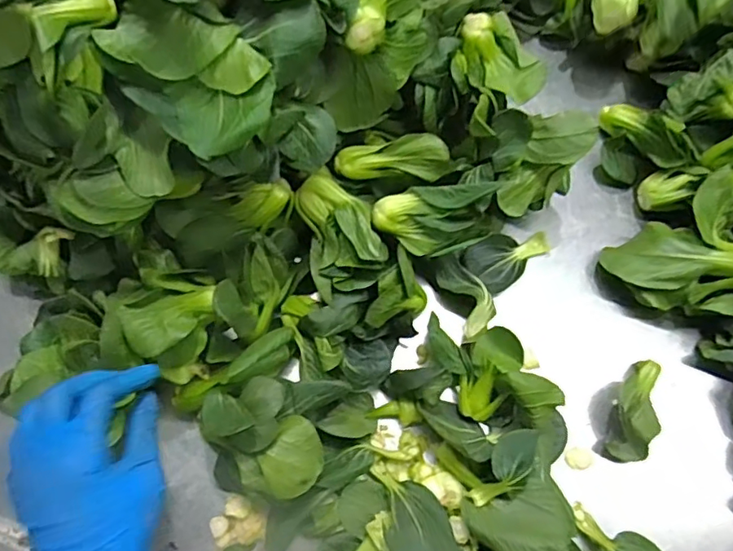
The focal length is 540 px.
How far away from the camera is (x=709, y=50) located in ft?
1.713

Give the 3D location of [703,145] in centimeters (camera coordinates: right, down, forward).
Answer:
(32.3, -12.5, 51.6)

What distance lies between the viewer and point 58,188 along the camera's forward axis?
0.360m

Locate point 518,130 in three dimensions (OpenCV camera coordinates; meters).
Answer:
(0.123, -0.118, 0.437)

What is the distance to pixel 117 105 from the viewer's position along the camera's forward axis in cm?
36.4

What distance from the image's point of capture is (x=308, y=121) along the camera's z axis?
0.399 metres

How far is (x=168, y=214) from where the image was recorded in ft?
1.481

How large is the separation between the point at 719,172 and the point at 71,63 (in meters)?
0.506

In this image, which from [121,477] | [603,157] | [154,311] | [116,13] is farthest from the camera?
[603,157]

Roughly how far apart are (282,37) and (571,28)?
36.2cm

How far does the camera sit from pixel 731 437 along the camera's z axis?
1.551 feet

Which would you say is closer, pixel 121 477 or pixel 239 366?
pixel 121 477

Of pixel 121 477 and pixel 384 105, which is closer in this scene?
pixel 121 477

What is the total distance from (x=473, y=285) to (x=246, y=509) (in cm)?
26.6

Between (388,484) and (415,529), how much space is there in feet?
0.127

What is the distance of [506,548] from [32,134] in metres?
0.442

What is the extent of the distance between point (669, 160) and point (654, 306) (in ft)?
0.455

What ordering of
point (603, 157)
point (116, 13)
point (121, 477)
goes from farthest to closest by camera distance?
point (603, 157) → point (116, 13) → point (121, 477)

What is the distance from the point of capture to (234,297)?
41.0 cm

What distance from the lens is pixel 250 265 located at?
1.412ft

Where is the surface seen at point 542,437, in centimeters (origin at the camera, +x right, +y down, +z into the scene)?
(14.2, 13.0, 43.4)

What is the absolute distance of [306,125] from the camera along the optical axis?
0.399 m

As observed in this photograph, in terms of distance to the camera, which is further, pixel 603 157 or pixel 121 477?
pixel 603 157
